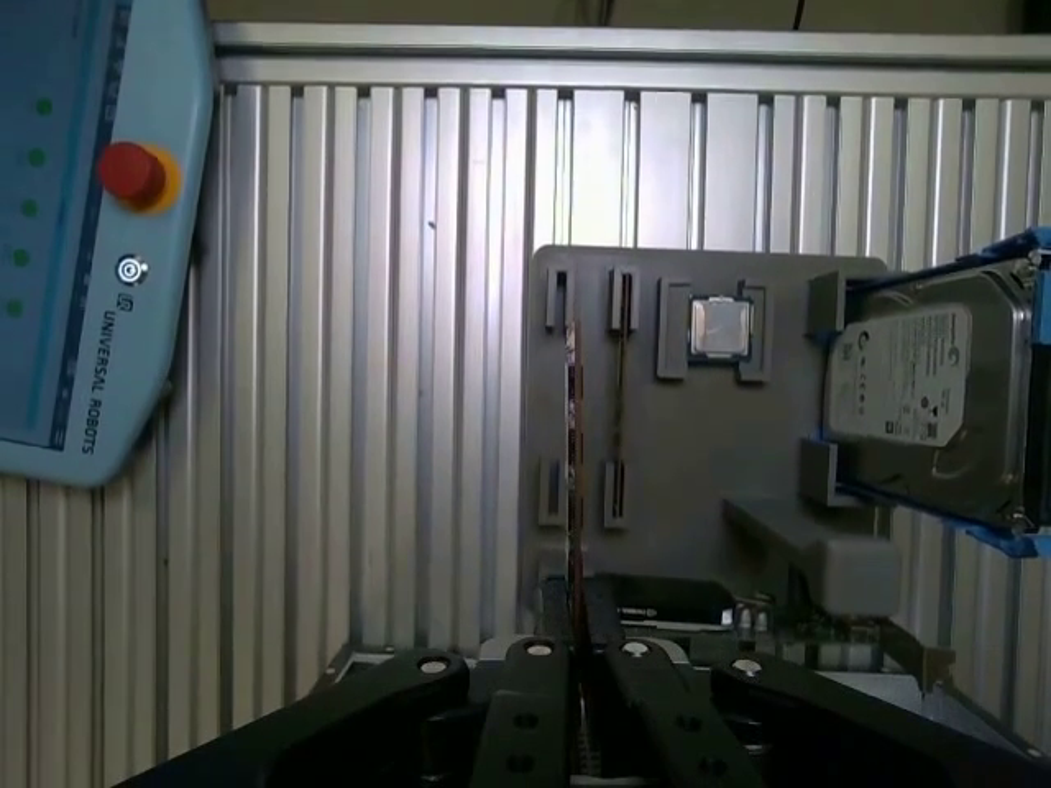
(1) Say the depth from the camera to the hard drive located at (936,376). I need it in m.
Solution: 0.273
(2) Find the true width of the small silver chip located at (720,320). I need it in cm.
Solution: 3.3
